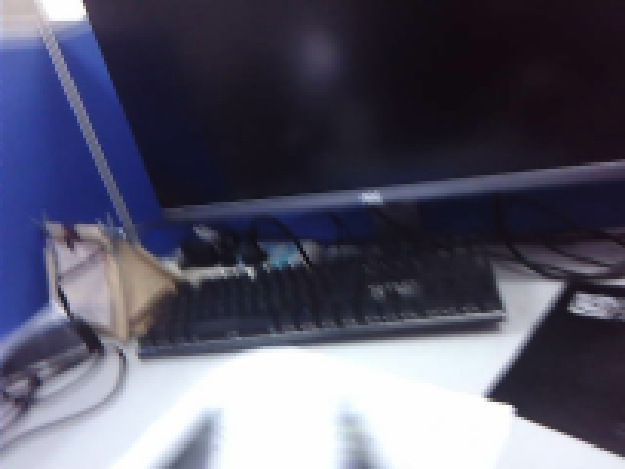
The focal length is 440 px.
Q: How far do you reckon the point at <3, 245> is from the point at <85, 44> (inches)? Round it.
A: About 14 in apart.
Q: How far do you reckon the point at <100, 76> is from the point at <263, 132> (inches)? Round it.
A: Around 16 in.
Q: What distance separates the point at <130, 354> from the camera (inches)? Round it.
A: It's about 23 in away.
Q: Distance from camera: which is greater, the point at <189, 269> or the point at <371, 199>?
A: Probably the point at <189, 269>.
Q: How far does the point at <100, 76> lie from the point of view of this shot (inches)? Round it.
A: Depth: 30 in.
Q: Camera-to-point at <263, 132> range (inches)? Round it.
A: 20 in.
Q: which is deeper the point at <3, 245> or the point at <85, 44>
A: The point at <85, 44> is the more distant one.
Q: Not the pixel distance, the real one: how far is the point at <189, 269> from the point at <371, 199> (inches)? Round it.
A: I get 13 in.
